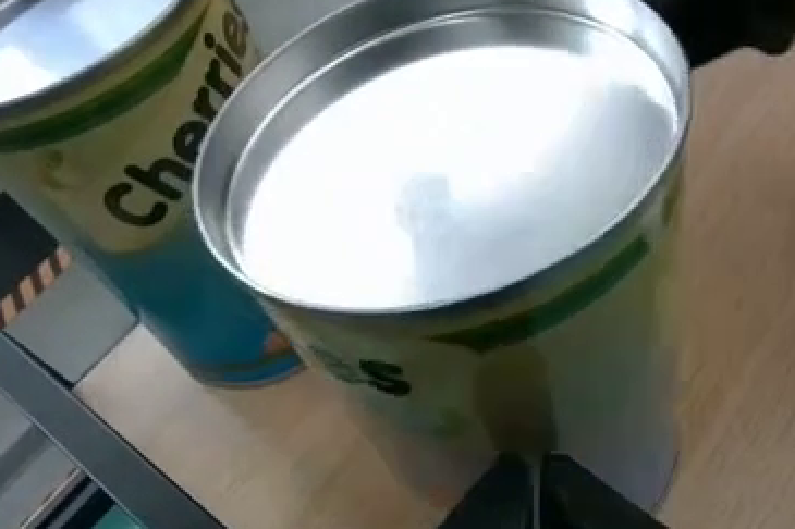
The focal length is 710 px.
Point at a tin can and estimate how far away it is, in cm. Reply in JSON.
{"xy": [436, 190], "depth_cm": 9.9}
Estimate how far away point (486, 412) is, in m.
0.104
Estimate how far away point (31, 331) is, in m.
1.688
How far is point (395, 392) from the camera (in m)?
0.103
